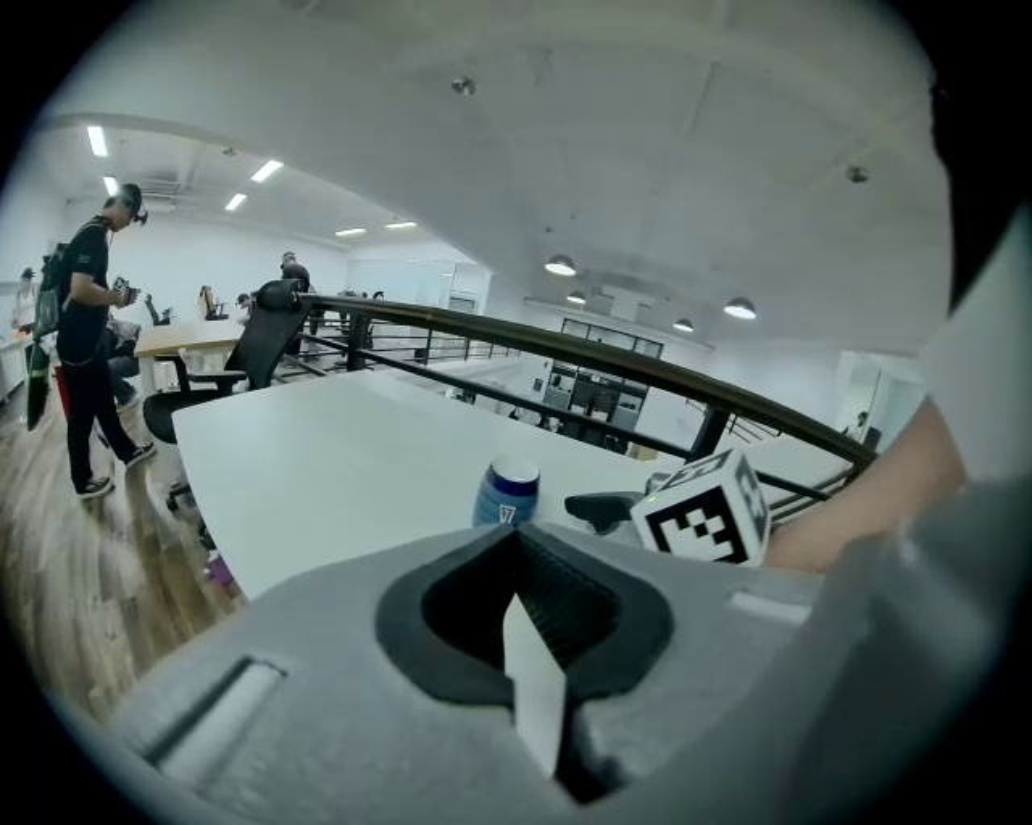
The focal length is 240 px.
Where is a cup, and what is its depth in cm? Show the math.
Position in the image: (508, 490)
Edges: (478, 490), (537, 497)
Apparent size = sqrt((537 - 478)**2 + (497 - 490)**2) = 59 px
True size ~ 6.6 cm
Distance from the camera = focal length * true size / apparent size = 240 * 6.6 / 59 = 26.8 cm
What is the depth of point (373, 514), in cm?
26.0
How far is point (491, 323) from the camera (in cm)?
72.3
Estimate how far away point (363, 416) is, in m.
0.48
